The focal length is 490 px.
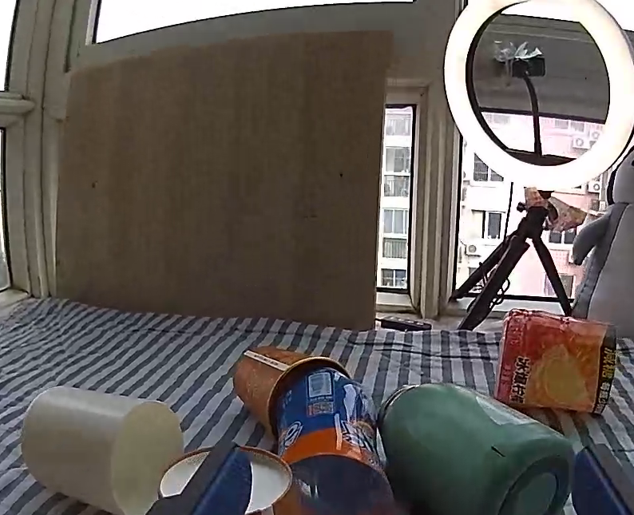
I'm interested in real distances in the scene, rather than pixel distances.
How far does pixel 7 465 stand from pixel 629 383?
1.856 feet

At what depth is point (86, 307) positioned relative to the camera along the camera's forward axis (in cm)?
69.2

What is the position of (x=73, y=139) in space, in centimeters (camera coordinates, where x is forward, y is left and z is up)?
(75.9, 42.5, 20.9)

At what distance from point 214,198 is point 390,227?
26.4cm

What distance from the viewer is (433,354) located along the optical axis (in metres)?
0.516

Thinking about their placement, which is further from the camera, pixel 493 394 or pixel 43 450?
pixel 493 394

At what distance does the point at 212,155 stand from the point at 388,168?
255 millimetres

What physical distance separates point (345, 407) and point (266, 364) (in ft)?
0.310

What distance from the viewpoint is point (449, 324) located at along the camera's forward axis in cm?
66.8

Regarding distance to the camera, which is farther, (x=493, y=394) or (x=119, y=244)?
(x=119, y=244)

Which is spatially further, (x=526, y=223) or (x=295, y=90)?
(x=295, y=90)

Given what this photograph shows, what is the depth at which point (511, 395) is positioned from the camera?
0.367m

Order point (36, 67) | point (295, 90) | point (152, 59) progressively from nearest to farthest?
point (295, 90)
point (152, 59)
point (36, 67)

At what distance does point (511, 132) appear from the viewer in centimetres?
59.2

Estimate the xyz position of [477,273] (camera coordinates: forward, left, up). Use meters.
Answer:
(0.664, -0.223, -0.021)

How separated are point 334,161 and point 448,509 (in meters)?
0.489

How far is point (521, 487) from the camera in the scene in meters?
0.205

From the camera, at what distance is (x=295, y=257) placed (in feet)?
2.142

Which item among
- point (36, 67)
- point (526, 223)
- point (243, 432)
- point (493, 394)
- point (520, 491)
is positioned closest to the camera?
point (520, 491)

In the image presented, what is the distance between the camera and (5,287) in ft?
2.722

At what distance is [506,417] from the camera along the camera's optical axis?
0.768 feet

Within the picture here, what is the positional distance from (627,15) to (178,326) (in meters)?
0.802

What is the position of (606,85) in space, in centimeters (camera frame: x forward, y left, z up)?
(55.2, -37.3, 24.5)
